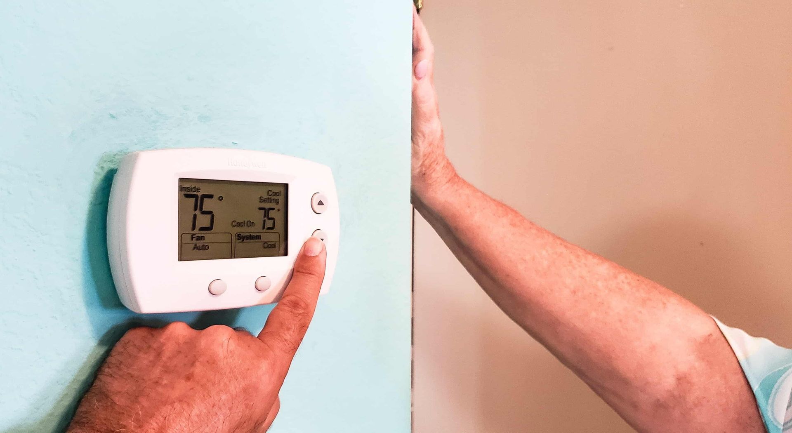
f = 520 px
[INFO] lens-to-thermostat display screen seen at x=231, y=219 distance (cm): 28.1
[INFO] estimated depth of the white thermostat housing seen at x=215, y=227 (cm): 27.6
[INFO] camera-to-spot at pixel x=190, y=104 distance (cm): 28.8
